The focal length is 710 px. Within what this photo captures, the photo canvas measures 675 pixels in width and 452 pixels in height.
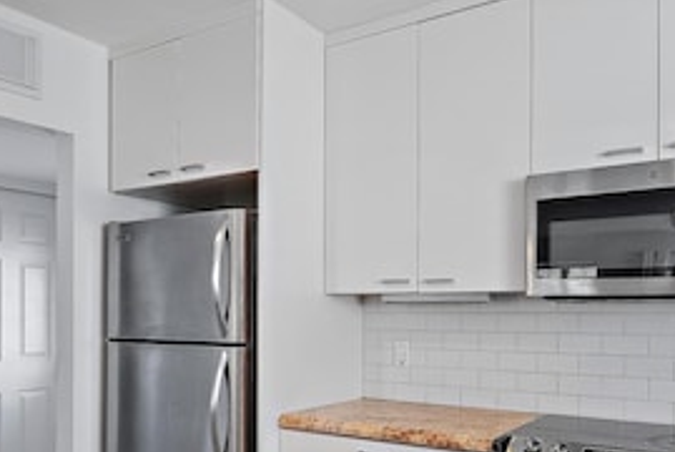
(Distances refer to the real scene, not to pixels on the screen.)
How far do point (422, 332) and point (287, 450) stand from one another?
78 centimetres

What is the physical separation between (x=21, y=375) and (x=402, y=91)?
294 cm

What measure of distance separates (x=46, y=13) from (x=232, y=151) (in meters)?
0.90

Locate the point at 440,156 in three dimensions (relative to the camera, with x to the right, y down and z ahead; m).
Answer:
(0.37, -0.24, 2.70)

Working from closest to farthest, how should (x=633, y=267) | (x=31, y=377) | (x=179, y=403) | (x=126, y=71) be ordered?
(x=633, y=267) < (x=179, y=403) < (x=126, y=71) < (x=31, y=377)

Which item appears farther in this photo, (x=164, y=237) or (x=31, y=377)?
(x=31, y=377)

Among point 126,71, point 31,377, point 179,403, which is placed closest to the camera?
point 179,403

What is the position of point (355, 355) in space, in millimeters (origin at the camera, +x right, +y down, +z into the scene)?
(72, 576, 3081)

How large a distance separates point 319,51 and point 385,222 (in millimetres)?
774

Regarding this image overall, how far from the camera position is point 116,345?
9.43ft

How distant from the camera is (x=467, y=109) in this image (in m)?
2.66

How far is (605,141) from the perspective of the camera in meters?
2.37

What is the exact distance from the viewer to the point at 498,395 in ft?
9.07

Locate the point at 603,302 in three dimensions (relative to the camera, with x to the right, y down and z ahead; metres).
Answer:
(0.95, 0.29, 2.61)

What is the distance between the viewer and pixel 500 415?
104 inches

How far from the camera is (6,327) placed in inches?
163

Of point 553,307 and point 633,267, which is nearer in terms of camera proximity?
point 633,267

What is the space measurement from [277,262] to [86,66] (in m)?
1.23

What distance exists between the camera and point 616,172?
2307 mm

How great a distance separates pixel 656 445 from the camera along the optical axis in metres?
2.02

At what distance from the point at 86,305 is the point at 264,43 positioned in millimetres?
1278

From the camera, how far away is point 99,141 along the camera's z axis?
10.1 feet

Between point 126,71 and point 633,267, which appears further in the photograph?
point 126,71
